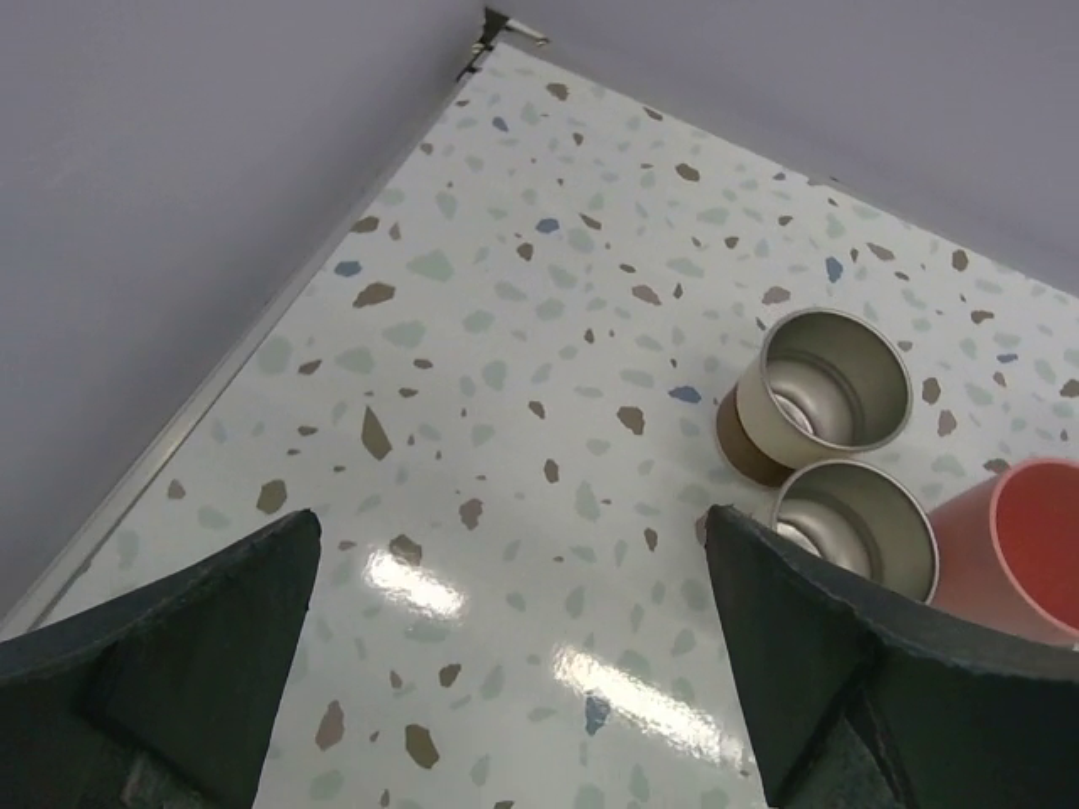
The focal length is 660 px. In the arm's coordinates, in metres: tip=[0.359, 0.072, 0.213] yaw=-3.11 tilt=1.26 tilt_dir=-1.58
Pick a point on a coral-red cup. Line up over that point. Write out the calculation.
Coral-red cup: at (1009, 582)
Where the gripper would land: (479, 618)
Offset right in the picture ≈ 0.208 m
Offset up in the picture ≈ 0.004 m
Picture right, in the arm's axes = (cos(yaw), sin(yaw)) = (cos(-3.11), sin(-3.11)) = (-1.000, -0.032)
Picture up, in the arm's axes = (-sin(yaw), cos(yaw)) = (0.032, -1.000)
Move = offset right × picture right + offset up × picture up = 0.208 × (-1.000, -0.032) + 0.004 × (0.032, -1.000) = (-0.208, -0.011) m
Target = tip + move = (0.359, 0.072) + (-0.208, -0.011) = (0.151, 0.061) m
Distance to move = √((-0.208)² + (-0.011)²) = 0.208 m
Already lined up (within 0.02 m)? 0.208 ≥ 0.02, so no
